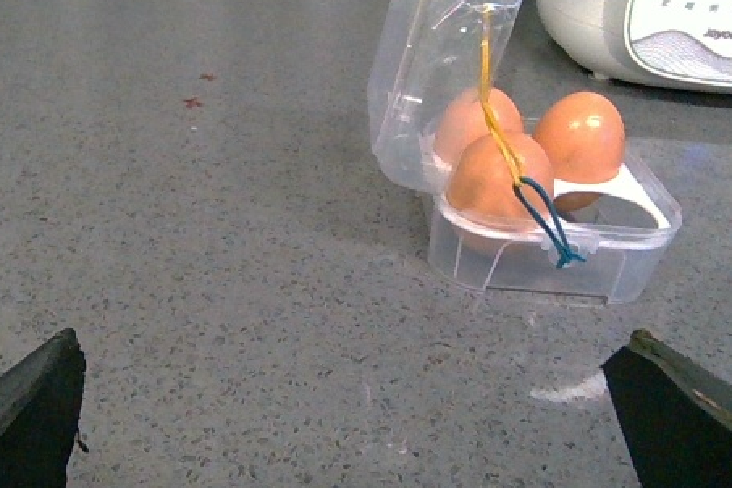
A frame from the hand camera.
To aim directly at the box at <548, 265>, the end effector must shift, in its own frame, down.
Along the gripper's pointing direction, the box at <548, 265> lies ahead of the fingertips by 14cm.
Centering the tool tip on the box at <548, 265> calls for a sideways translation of 10cm to the right.
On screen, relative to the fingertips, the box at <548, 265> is higher.
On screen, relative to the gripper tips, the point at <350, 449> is lower.
